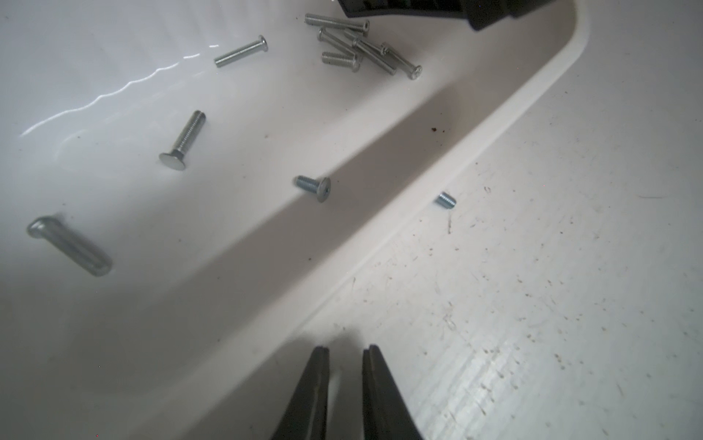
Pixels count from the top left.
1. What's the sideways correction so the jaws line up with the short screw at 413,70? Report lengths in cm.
4.2 centimetres right or so.
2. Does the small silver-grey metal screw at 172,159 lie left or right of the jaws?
Going by the photo, left.
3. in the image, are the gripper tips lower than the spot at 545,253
Yes.
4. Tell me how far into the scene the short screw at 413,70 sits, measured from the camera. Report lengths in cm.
It's 15.7 centimetres away.
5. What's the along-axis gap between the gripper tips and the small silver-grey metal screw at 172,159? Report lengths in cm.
The small silver-grey metal screw at 172,159 is 5.5 centimetres ahead.
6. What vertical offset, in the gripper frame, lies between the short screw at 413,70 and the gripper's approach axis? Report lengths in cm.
Jog 9.4 centimetres up.
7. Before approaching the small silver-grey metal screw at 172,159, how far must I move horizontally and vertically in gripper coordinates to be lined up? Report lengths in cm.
The sideways and vertical offset from the gripper's axis to the small silver-grey metal screw at 172,159 is 8.5 centimetres left and 5.7 centimetres up.
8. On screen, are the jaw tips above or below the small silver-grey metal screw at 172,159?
The jaw tips appear below the small silver-grey metal screw at 172,159 in the 2D image.
